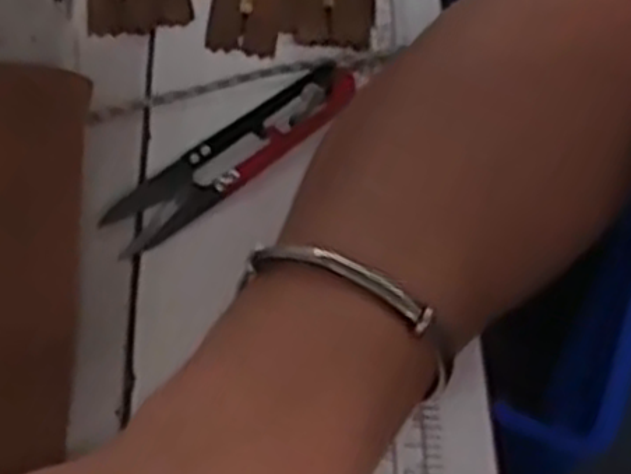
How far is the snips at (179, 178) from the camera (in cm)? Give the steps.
Edge pixels: (122, 253), (357, 86)
Real size: about 10.0 cm
Size in the image = sqrt((357 - 122)^2 + (253 - 86)^2) = 288 px
Focal length: about 1010 px
Depth = focal length * real size / size in the image = 1010 * 10.0 / 288 = 35.1 cm
